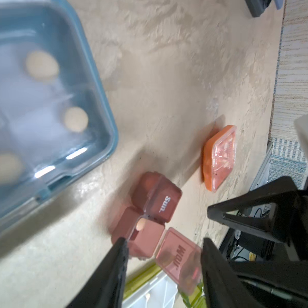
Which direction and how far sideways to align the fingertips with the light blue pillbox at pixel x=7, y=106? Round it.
Left 0.06 m.
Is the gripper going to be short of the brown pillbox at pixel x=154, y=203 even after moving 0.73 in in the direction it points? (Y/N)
Y.
